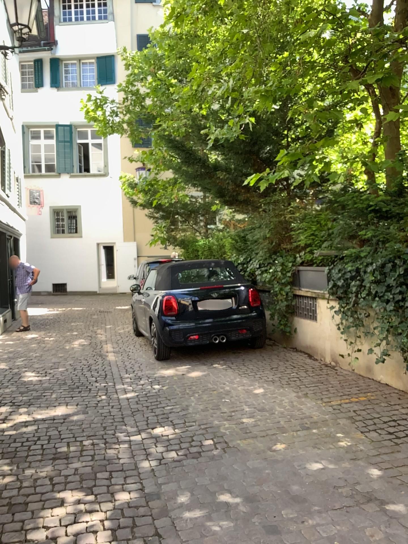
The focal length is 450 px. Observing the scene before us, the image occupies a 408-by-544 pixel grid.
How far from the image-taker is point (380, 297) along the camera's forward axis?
4.54m

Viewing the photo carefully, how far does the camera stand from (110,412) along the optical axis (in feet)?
14.0

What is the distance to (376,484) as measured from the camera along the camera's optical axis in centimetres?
273

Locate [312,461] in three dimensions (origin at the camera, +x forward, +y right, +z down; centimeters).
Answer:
(309, 73, 130)

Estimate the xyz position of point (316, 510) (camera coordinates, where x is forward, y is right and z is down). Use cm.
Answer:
(250, 62, 132)

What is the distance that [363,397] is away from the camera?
4.36 m

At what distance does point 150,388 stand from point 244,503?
2476 millimetres

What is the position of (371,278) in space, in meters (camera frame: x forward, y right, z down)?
(4.57, 1.68, 0.08)

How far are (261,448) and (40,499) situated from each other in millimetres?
1536

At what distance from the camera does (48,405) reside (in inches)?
176

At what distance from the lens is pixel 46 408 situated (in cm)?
441

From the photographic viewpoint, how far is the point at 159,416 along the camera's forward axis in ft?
13.5

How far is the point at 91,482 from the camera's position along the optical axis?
290 centimetres

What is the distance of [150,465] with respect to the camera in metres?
3.14
